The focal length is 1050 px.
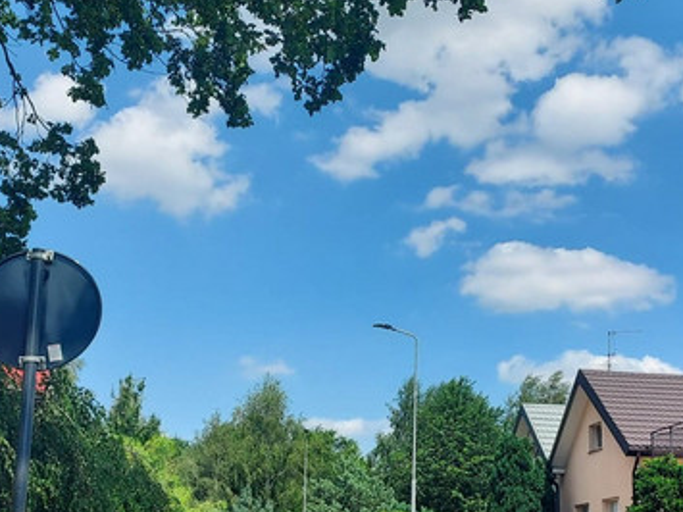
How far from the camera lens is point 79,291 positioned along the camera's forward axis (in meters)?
5.55

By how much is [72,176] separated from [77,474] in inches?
176

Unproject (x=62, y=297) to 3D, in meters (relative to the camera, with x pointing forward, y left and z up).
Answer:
(5.54, 1.46, -0.23)

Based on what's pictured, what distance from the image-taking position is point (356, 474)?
58.4m

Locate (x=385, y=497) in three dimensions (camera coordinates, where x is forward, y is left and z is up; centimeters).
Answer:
(5774, -248, -1356)

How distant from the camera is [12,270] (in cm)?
553

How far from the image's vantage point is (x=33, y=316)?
547 centimetres

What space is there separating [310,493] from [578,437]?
30.0 meters

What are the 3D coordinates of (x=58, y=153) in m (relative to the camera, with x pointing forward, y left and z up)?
(10.89, 2.87, 1.02)

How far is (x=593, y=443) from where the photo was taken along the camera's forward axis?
32559 mm

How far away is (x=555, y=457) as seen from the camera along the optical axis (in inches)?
1408

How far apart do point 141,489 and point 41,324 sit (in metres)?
9.79

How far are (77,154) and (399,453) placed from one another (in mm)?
68233

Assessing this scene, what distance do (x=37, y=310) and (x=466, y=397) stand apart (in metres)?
58.7

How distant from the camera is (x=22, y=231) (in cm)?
1055

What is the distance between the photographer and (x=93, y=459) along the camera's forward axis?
45.2 ft

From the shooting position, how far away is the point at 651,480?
21.1m
